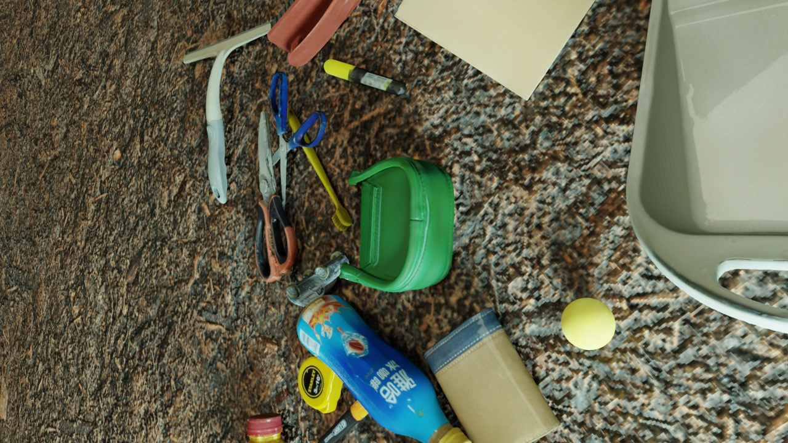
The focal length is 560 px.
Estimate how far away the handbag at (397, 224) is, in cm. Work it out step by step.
Opposite edges: (397, 157), (397, 292)
Real size across the line of sight ≈ 13.3 cm
Size in pixels = 292 - 157 = 135 px
Distance from the camera = focal length * real size / size in pixels = 560 * 13.3 / 135 = 55.2 cm
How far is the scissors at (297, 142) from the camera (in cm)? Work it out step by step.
Opposite edges: (277, 72), (284, 205)
Real size across the line of sight ≈ 16.4 cm
Size in pixels = sqrt((284 - 277)^2 + (205 - 72)^2) = 133 px
Distance from the camera = focal length * real size / size in pixels = 560 * 16.4 / 133 = 69.1 cm
